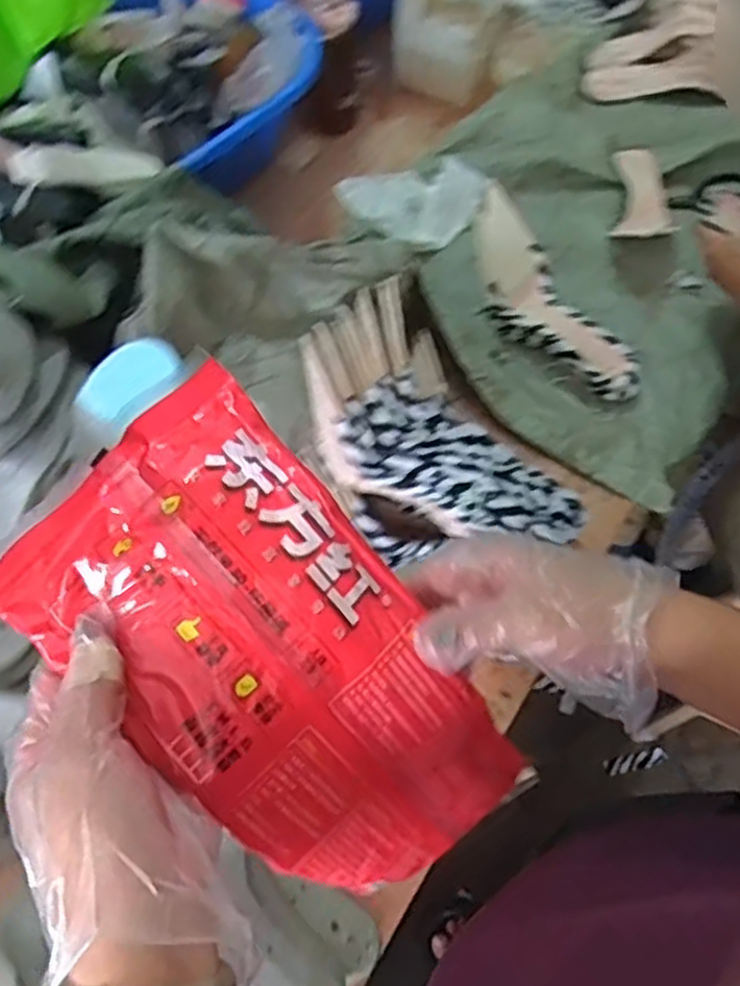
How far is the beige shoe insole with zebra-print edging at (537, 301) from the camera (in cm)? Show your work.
Opposite edges: (480, 204), (633, 399)
Actual size ≈ 28.6 cm
Apparent size = sqrt((633 - 480)^2 + (399 - 204)^2) = 248 px
Focal length ≈ 770 px
Distance from the camera = focal length * actual size / apparent size = 770 * 28.6 / 248 = 88.8 cm
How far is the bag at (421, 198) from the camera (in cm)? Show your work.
Opposite edges: (345, 214), (489, 181)
Actual size ≈ 19.1 cm
Apparent size = sqrt((489 - 345)^2 + (214 - 181)^2) = 148 px
Distance from the camera = focal length * actual size / apparent size = 770 * 19.1 / 148 = 99.4 cm
